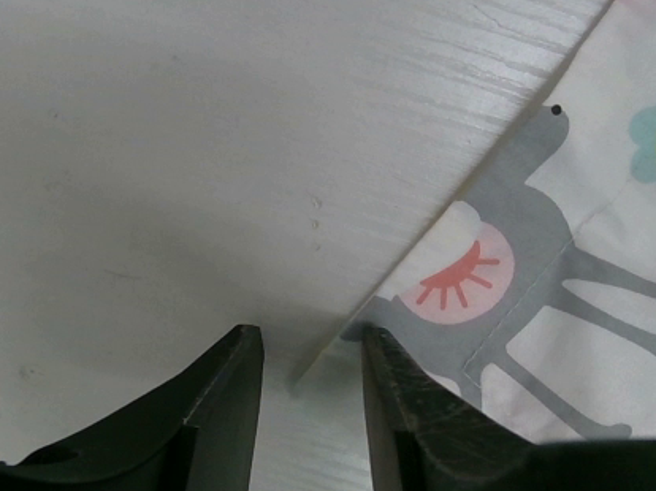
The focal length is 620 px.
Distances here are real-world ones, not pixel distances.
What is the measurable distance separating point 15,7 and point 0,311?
7.0cm

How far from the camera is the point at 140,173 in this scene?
14.2 cm

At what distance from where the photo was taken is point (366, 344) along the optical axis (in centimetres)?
13.2

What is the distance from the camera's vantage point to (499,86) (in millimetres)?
137

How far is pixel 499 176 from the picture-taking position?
0.459 ft

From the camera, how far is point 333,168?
0.462ft

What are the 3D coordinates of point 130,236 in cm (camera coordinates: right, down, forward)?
(-4.6, -0.2, 14.5)

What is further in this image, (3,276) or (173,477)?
(3,276)

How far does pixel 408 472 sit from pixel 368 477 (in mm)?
85

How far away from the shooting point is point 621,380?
147 millimetres

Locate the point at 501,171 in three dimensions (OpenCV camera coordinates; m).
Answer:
(0.039, -0.016, 0.140)

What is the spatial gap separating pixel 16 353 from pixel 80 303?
2.2 centimetres

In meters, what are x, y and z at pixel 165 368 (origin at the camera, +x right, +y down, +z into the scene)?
(-0.040, 0.030, 0.151)

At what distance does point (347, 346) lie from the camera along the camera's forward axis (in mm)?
149

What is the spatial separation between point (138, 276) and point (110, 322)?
0.046ft

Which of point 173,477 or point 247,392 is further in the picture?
point 247,392

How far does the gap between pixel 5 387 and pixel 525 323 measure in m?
0.129

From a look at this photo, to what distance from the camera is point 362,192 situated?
0.465 ft

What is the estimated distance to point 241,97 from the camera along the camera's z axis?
13.9 cm

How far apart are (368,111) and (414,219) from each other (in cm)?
2.6
